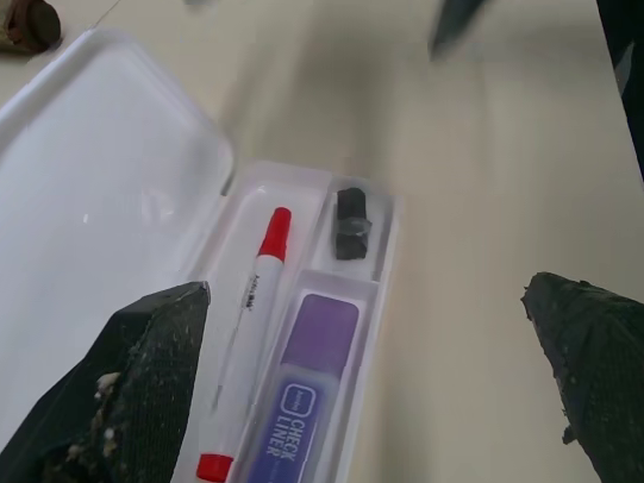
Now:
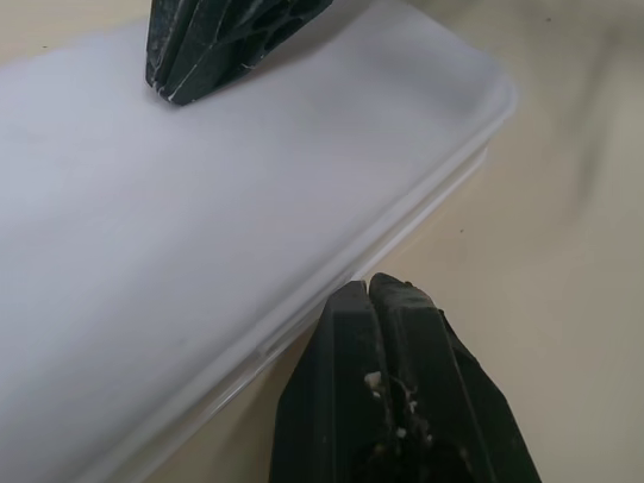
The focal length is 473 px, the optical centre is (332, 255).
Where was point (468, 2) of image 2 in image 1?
[353, 105]
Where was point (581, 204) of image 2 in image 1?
[479, 225]
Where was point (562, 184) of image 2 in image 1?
[464, 218]
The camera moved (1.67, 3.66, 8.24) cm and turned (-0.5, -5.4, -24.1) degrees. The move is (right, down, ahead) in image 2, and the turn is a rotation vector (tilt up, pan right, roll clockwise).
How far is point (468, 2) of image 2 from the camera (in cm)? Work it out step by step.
Same point in image 1: (353, 105)
Lens distortion: small
Without the rotation = (353, 105) rotated by (0.5, 5.4, 24.1) degrees = (458, 130)
Parallax in y = 130 − 2 = 128 px
Pixels from centre = 130 − 255 = -125 px
Depth = (focal length × move down − pixels from centre × move ahead) ÷ parallax = (473 × 3.66 − (-125) × 8.24) ÷ 128 = (1731.18 − (-1030)) ÷ 128 = 2761.18 ÷ 128 = 21.6 cm
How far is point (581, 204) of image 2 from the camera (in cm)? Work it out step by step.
Same point in image 1: (479, 225)
Lens distortion: small
Without the rotation = (479, 225) rotated by (0.5, 5.4, 24.1) degrees = (529, 294)
Parallax in y = 294 − 204 = 90 px
Pixels from centre = 294 − 255 = 39 px
Depth = (focal length × move down − pixels from centre × move ahead) ÷ parallax = (473 × 3.66 − 39 × 8.24) ÷ 90 = (1731.18 − 321.36) ÷ 90 = 1409.82 ÷ 90 = 15.7 cm
